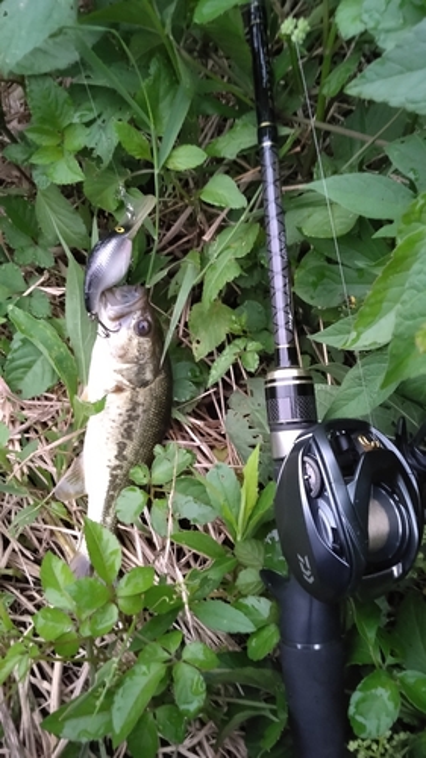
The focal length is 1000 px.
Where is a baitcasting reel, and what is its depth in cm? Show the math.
Location: (347, 511)
Edge pixels: (340, 420), (355, 591)
Span in pixels = sqrt((355 - 340)^2 + (591 - 420)^2) = 172 px
Real span: about 9.1 cm
Depth = focal length * real span / span in pixels = 1000 * 9.1 / 172 = 52.9 cm
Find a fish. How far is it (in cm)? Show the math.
Location: (122, 410)
Edge pixels: (85, 573), (143, 288)
Span in pixels = sqrt((143 - 85)^2 + (573 - 288)^2) = 291 px
Real span: about 19.2 cm
Depth = focal length * real span / span in pixels = 1000 * 19.2 / 291 = 66.0 cm
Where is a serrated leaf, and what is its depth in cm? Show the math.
Location: (366, 194)
Edge pixels: (310, 184), (410, 202)
Span in pixels = sqrt((410 - 310)^2 + (202 - 184)^2) = 102 px
Real span: about 5.8 cm
Depth = focal length * real span / span in pixels = 1000 * 5.8 / 102 = 56.9 cm
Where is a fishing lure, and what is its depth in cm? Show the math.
Location: (106, 266)
Edge pixels: (87, 310), (126, 226)
Span in pixels = sqrt((126 - 87)^2 + (310 - 226)^2) = 93 px
Real span: about 5.9 cm
Depth = focal length * real span / span in pixels = 1000 * 5.9 / 93 = 63.4 cm
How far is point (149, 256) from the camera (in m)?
0.674
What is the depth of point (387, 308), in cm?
48.5
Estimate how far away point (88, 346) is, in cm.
66.3
